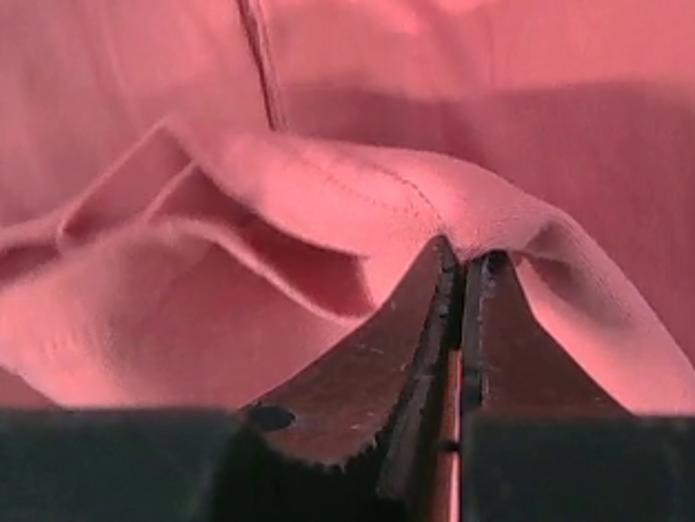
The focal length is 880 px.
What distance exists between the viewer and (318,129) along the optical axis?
0.208 meters

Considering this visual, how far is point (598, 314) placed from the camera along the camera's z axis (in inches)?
6.20

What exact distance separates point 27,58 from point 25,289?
7.3 centimetres

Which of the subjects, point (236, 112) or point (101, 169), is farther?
point (101, 169)

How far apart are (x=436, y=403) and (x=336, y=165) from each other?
9.2 centimetres

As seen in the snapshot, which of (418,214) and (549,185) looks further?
(549,185)

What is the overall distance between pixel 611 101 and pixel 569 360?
0.319ft

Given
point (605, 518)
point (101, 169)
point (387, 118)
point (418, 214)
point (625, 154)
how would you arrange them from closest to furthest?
point (605, 518) < point (418, 214) < point (625, 154) < point (387, 118) < point (101, 169)

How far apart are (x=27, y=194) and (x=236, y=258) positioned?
0.092 meters

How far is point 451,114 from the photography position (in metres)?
0.192

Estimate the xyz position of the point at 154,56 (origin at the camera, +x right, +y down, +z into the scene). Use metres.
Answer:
(-0.047, -0.051, 0.222)

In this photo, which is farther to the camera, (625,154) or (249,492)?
(625,154)

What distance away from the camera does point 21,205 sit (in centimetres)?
26.8

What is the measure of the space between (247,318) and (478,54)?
0.079m

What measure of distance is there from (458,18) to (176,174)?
70 millimetres

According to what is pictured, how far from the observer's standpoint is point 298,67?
0.204m

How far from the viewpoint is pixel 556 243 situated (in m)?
0.147

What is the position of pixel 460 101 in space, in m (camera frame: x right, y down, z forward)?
(0.025, -0.035, 0.190)

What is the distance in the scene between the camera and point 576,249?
149 mm

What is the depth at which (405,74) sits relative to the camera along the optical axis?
0.635 feet

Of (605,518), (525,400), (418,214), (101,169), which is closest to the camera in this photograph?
(605,518)

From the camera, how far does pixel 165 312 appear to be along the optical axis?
20.8cm

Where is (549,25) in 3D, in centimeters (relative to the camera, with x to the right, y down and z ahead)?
(4.2, -4.9, 17.4)
